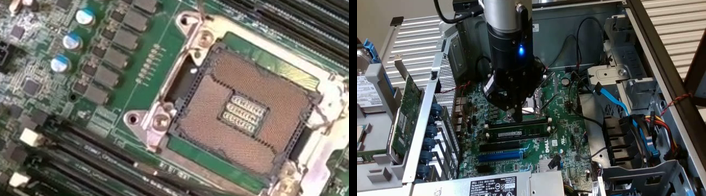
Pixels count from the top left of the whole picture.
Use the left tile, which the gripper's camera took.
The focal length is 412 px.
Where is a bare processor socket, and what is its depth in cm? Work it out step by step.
Position in the image: (242, 110)
Endpoints: (192, 86), (297, 139)
Size in the image = sqrt((297 - 192)**2 + (139 - 86)**2) = 118 px
True size ~ 5.9 cm
Distance from the camera = focal length * true size / size in the image = 412 * 5.9 / 118 = 20.6 cm
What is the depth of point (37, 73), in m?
0.211
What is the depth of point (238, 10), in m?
0.205
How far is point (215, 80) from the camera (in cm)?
20.5
